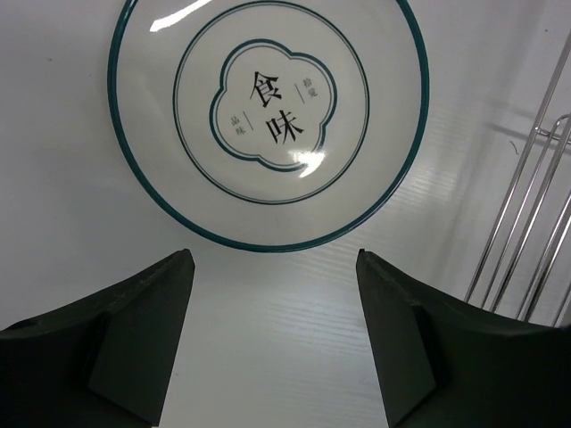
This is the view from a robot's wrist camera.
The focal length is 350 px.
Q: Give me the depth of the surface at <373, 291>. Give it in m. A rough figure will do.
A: 0.12m
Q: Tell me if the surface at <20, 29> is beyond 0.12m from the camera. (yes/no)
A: yes
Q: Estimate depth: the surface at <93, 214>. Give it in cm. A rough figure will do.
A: 21cm
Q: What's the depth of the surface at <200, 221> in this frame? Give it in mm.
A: 221mm
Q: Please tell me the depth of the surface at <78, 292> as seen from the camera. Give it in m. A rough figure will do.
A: 0.22m
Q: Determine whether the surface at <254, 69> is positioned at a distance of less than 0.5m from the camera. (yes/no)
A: yes
